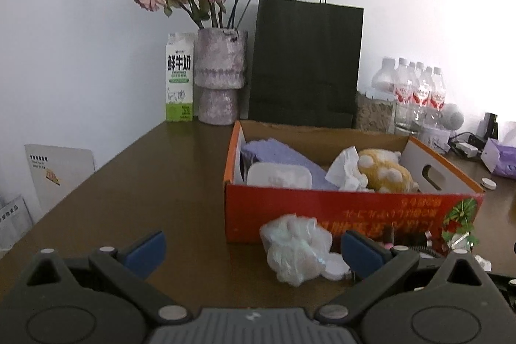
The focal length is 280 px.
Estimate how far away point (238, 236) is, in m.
0.275
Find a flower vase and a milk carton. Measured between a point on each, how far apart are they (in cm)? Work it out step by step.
Flower vase: at (220, 49), depth ≈ 60.0 cm
Milk carton: at (179, 46), depth ≈ 63.0 cm
Offset across the image ≈ 11.3 cm
Depth offset = 63.0 - 60.0 = 3.0 cm
Total distance = √(offset across the image² + depth offset²) = √(11.3² + 3.0²) = 11.7 cm
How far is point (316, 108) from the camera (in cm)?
63.8
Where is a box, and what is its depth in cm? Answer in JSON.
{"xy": [447, 203], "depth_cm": 25.8}
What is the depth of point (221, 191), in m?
0.383
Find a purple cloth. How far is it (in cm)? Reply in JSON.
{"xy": [271, 151], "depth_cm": 40.6}
